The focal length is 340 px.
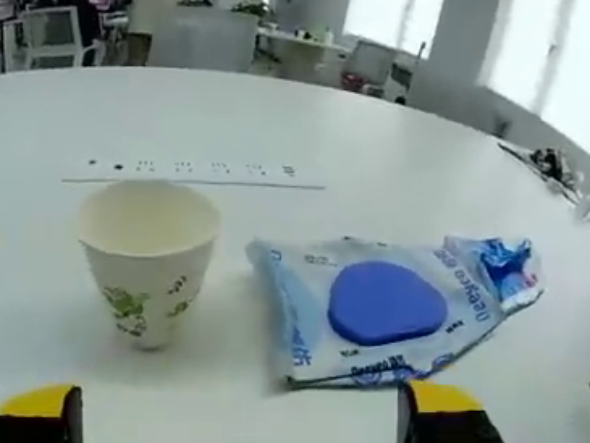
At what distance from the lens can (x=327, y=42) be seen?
10.647 ft

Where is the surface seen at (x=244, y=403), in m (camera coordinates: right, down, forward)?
(-0.025, 0.100, 0.168)

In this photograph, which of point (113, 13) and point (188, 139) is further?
point (113, 13)

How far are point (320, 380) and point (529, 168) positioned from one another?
3.929ft

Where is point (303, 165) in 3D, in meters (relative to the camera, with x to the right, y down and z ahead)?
(0.011, -0.071, 0.436)

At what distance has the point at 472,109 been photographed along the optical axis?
142.1 centimetres

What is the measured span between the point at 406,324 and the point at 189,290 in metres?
0.16

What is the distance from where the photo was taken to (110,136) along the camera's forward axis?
15.21 inches

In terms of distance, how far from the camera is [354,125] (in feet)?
2.19

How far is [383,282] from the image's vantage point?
264 millimetres

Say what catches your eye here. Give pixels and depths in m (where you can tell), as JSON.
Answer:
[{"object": "clear blue-printed bag", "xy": [391, 306]}, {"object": "paper cup", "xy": [149, 259], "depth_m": 0.132}]

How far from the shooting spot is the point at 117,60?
94.51 inches

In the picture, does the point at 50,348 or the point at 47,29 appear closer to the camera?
the point at 50,348

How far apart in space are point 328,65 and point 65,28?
2197mm

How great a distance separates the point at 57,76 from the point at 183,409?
805 millimetres

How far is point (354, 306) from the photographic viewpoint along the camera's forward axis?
0.23 metres

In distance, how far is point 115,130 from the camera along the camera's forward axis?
15.97 inches
